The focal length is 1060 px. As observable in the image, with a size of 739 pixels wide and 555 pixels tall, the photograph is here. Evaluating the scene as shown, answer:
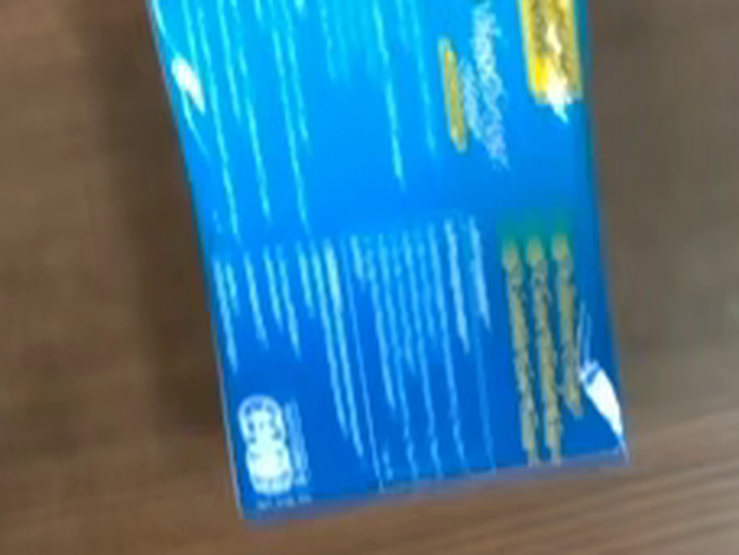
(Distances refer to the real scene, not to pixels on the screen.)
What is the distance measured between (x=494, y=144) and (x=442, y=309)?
3.3cm

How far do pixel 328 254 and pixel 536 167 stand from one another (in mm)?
43

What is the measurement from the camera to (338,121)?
0.20m

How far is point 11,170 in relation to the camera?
0.734 ft

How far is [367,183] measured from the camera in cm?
19.8

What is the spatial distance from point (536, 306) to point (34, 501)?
0.12 metres

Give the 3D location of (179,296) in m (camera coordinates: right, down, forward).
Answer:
(-0.042, 0.004, 0.233)

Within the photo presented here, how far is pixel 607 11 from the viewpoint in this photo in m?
0.22

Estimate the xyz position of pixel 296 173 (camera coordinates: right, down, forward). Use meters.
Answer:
(-0.014, -0.020, 0.196)

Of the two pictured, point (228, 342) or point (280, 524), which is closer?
point (228, 342)

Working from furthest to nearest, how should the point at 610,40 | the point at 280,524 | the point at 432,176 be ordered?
the point at 280,524 > the point at 610,40 > the point at 432,176

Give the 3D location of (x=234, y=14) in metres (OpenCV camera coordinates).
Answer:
(-0.025, -0.048, 0.190)

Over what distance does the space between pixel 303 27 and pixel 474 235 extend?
5.1cm

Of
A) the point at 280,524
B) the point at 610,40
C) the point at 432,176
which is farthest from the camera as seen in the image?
the point at 280,524

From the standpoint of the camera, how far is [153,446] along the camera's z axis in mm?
242

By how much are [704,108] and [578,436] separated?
0.258ft

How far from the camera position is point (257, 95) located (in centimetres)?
19.3

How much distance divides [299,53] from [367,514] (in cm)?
11.3

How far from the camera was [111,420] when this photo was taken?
0.24m

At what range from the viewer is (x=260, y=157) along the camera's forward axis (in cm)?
19.5

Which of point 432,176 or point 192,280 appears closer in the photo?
point 432,176

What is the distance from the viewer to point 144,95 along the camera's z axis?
0.22 m

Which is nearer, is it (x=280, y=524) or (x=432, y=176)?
(x=432, y=176)
